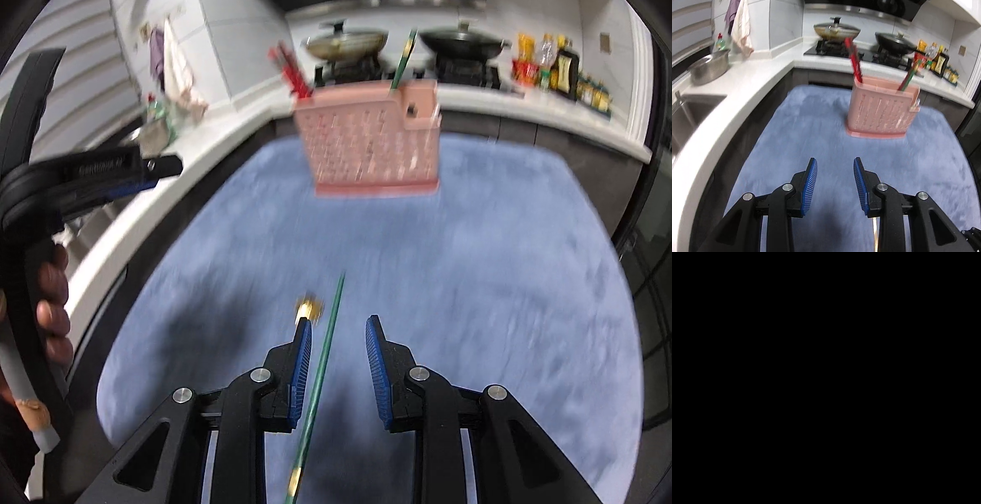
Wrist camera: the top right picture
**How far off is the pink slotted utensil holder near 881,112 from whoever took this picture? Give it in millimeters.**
That's 301 millimeters.

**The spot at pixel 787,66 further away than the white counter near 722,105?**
yes

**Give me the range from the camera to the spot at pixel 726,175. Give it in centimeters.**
Around 28.7 centimeters.

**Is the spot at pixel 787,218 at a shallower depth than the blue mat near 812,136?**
yes

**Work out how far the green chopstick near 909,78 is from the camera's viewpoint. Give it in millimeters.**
283 millimeters, roughly.

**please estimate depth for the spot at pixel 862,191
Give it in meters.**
Depth: 0.080 meters.

